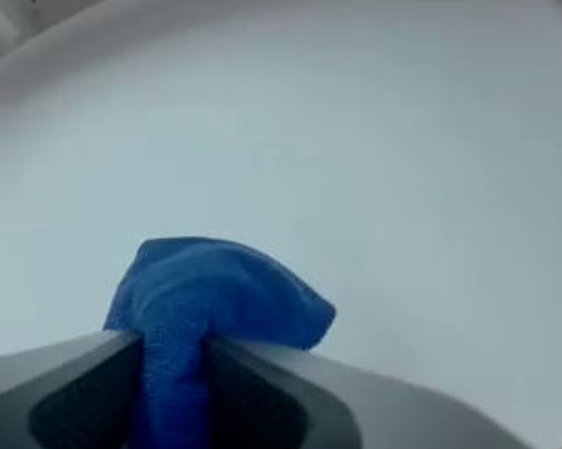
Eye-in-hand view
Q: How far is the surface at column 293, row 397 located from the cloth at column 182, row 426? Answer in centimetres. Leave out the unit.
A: 6.1
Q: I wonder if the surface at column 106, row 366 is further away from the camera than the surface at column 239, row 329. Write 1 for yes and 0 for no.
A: 0
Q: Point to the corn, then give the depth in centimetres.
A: Corn not visible.
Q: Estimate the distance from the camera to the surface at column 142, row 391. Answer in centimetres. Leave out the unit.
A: 9.1
